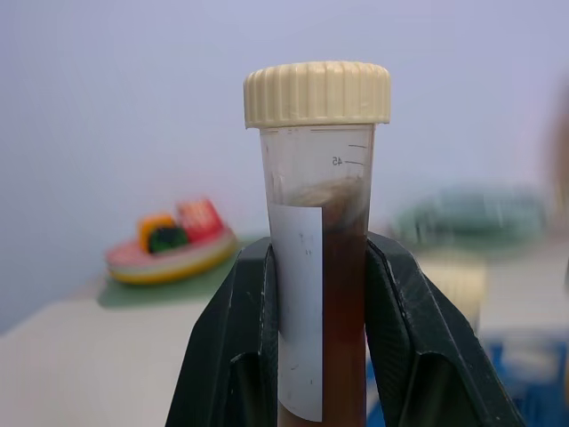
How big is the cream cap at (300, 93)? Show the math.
Real size ≈ 3.1 cm
Edge pixels: (245, 96), (389, 90)
Size in pixels = sqrt((389 - 245)^2 + (96 - 90)^2) = 144 px
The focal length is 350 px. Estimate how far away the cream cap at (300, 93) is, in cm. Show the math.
Distance = focal length * real size / size in pixels = 350 * 3.1 / 144 = 7.5 cm
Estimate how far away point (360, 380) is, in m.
0.090
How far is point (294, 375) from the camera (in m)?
0.087
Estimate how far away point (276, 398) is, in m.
0.070
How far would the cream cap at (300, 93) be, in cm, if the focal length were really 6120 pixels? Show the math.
Distance = focal length * real size / size in pixels = 6120 * 3.1 / 144 = 131.8 cm
